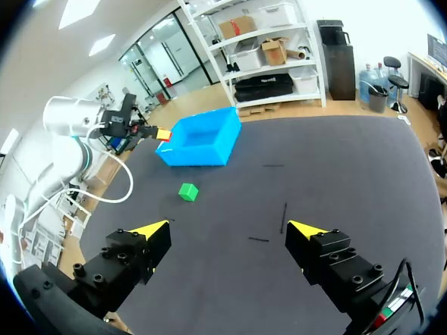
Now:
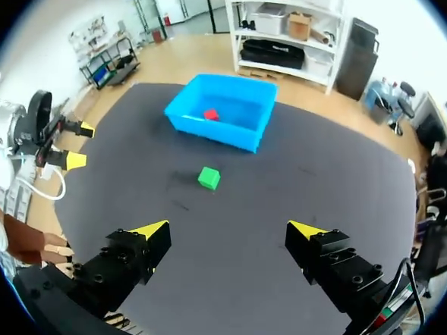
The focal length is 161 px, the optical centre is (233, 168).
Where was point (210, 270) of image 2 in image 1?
[189, 271]
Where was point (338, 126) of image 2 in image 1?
[305, 118]
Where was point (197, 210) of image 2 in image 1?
[181, 220]
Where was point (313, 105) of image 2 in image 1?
hidden
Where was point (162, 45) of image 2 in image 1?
[168, 105]
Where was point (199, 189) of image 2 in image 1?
[182, 204]
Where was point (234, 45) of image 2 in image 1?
[227, 90]
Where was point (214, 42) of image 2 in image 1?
[212, 93]
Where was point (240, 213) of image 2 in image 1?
[214, 215]
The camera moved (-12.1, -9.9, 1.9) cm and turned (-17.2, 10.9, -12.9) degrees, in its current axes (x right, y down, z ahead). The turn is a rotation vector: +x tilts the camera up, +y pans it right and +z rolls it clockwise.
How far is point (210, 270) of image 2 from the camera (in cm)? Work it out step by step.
Same point in image 1: (189, 271)
Lens distortion: too large to triangulate
Depth by eye ≈ 24.5 cm
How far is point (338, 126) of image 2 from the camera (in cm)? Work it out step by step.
Same point in image 1: (305, 118)
Lens distortion: too large to triangulate
Depth by eye ≈ 36.2 cm
